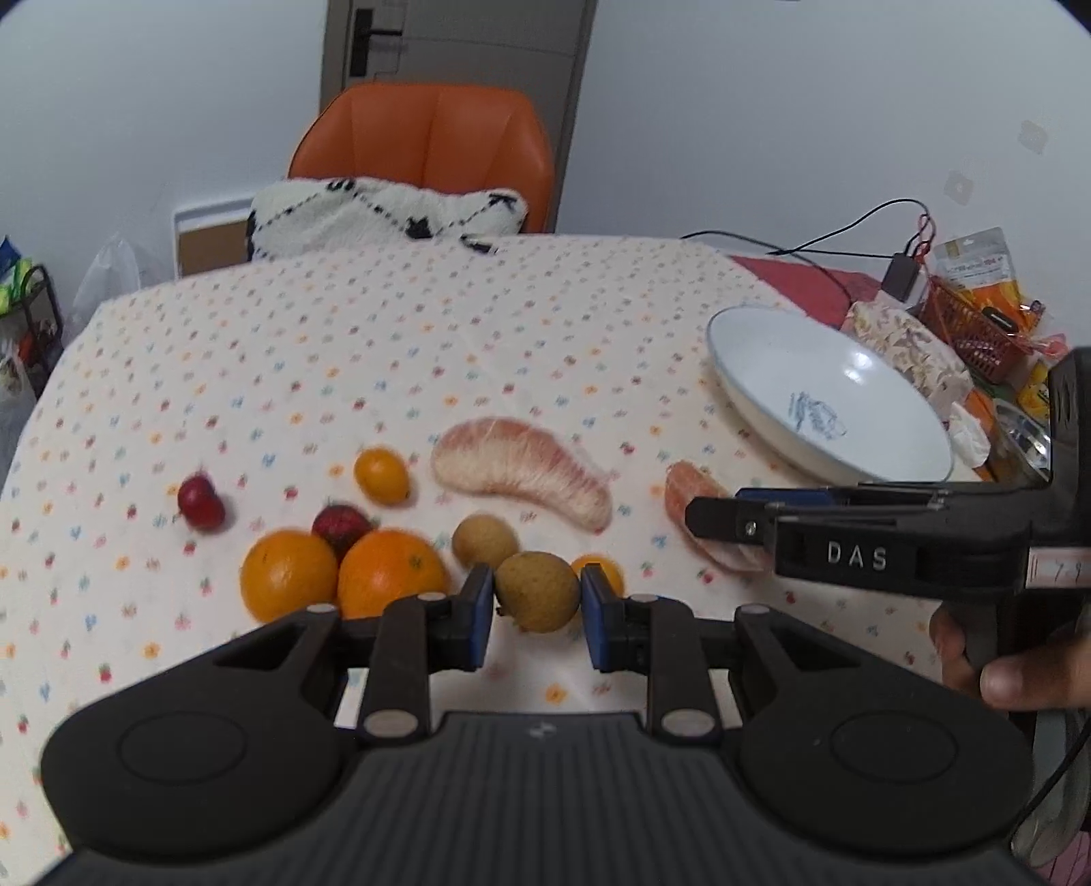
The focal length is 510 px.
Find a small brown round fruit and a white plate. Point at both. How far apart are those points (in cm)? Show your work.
Small brown round fruit: pixel (486, 540), depth ≈ 19.7 cm
White plate: pixel (824, 401), depth ≈ 35.3 cm
Gap across the image ≈ 25.4 cm
Depth gap = 35.3 - 19.7 = 15.6 cm
Straight-line distance = √(gap across the image² + depth gap²) = √(25.4² + 15.6²) = 29.8 cm
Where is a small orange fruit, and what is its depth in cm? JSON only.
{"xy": [392, 564], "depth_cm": 16.6}
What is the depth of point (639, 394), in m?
0.33
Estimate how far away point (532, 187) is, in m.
0.79
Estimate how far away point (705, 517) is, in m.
0.20
